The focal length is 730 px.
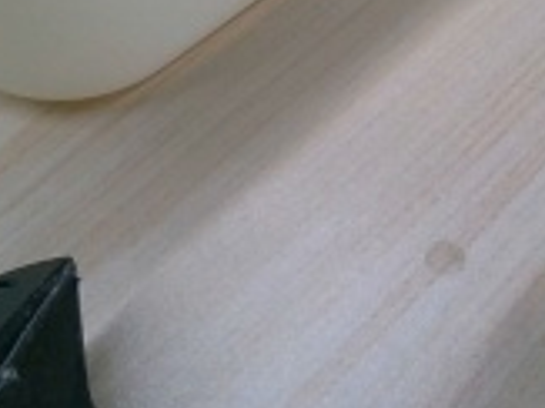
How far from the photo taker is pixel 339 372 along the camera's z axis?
0.343ft

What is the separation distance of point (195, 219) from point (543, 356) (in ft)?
0.19

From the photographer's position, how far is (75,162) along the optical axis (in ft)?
0.41

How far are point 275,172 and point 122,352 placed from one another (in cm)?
4.0

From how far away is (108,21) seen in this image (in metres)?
0.11

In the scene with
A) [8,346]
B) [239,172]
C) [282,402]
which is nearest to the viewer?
[8,346]

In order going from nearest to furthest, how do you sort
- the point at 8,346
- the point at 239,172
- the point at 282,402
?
the point at 8,346
the point at 282,402
the point at 239,172

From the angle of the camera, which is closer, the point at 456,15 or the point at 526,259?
the point at 526,259

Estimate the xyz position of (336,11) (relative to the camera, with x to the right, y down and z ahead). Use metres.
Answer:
(0.012, -0.037, 0.144)

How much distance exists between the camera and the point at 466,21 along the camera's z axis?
0.467 feet

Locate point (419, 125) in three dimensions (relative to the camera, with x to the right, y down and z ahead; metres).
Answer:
(0.026, -0.014, 0.129)

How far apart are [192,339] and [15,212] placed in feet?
0.12

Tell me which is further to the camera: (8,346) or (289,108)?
(289,108)

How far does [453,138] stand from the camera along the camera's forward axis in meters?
0.13

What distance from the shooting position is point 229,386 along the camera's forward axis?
0.341 ft

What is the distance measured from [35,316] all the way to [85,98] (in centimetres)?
6.4

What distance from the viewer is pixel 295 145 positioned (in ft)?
0.42

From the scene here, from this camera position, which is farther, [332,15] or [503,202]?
[332,15]

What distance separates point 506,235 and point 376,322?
0.03 metres

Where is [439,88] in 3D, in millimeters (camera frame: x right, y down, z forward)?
(30, -21, 133)

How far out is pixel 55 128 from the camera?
129 mm

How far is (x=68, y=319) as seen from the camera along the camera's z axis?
0.279 feet
